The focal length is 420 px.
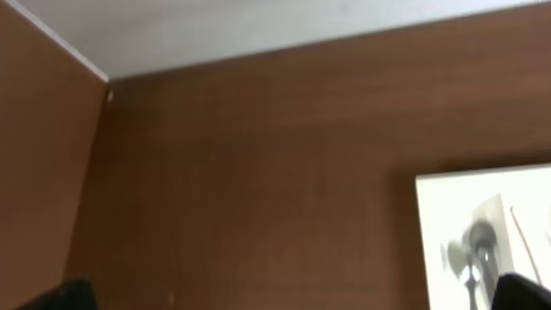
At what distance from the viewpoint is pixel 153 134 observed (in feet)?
2.42

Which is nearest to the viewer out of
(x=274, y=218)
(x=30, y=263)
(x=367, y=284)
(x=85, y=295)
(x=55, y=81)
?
(x=85, y=295)

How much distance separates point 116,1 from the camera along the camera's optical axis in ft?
2.03

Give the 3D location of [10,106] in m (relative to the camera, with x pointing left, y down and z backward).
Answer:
(0.390, -0.072, -0.632)

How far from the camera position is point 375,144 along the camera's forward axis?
0.58 metres

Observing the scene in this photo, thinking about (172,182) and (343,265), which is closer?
(343,265)

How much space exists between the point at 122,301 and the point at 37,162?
25.3 cm

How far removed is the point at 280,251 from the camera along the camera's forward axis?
0.58m

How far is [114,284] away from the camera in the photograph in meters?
0.65

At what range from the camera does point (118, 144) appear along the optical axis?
759 mm

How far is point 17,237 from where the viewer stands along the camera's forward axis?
0.63 m

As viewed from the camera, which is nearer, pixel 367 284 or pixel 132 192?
pixel 367 284

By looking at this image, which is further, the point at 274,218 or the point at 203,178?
the point at 203,178

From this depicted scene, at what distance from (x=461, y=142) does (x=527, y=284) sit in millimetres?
502

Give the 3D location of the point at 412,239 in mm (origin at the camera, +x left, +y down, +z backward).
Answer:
(-173, 107, -517)

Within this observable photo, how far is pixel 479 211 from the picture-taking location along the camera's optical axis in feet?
1.63

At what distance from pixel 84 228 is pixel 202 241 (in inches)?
9.09

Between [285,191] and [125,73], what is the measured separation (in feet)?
1.32

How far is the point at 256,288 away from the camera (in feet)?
1.86

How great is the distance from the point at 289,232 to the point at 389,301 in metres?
0.16

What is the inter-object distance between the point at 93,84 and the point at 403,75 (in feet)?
1.83

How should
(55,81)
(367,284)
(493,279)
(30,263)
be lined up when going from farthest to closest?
(55,81) > (30,263) > (367,284) > (493,279)

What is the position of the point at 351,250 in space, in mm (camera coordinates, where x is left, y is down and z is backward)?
(-99, 124, -541)
